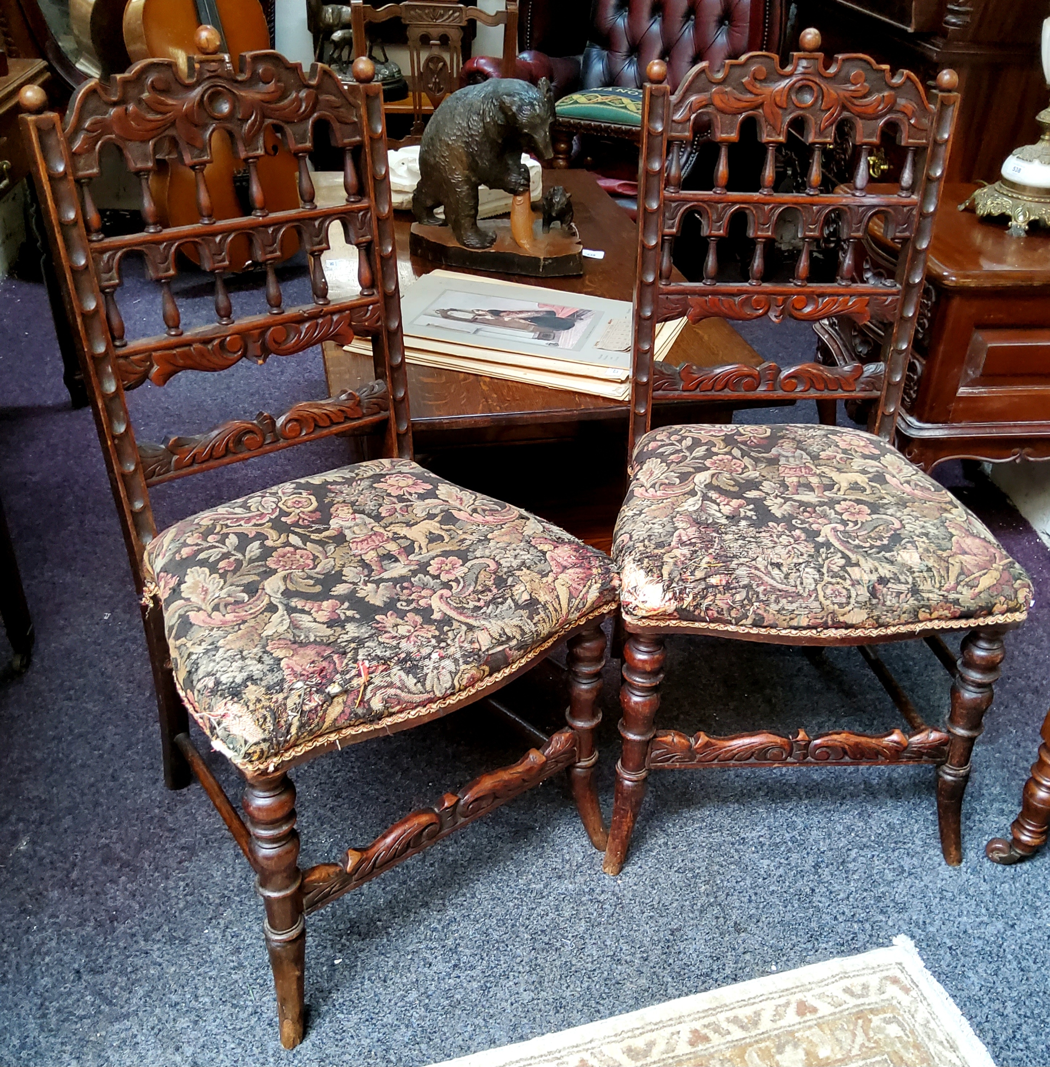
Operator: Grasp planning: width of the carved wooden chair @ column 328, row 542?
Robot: 43 centimeters
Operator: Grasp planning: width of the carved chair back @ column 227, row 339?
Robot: 34 centimeters
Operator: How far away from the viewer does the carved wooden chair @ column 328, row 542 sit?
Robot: 150 centimeters
